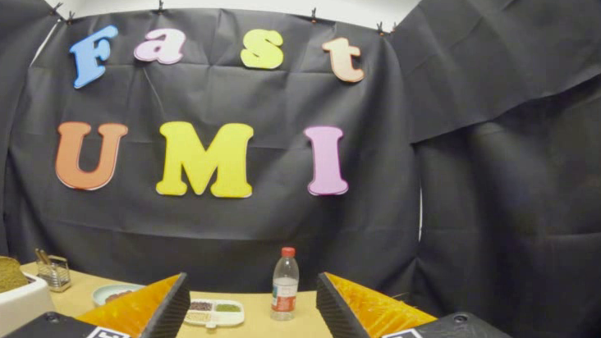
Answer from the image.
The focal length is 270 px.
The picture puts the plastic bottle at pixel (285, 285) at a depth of 57.7 cm.
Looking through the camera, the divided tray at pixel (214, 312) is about 55.2 cm away.
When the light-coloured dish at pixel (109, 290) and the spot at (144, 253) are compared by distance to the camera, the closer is the light-coloured dish at pixel (109, 290).
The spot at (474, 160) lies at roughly 75.4 cm from the camera.
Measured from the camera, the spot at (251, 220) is 91.4 cm away.
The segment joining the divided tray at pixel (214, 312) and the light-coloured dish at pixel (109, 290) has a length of 31.6 cm.
